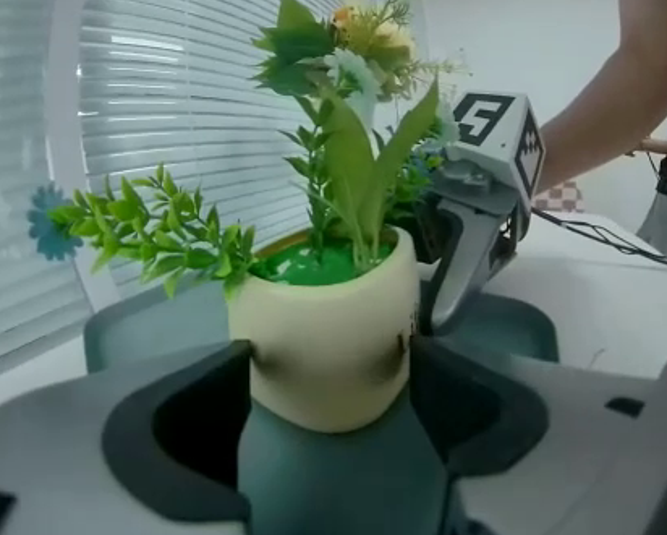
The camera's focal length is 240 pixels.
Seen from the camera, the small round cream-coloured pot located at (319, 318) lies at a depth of 3 in.
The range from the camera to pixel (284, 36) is 7 in.
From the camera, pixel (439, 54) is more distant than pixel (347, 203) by 54 in.
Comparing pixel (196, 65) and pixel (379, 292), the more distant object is pixel (196, 65).
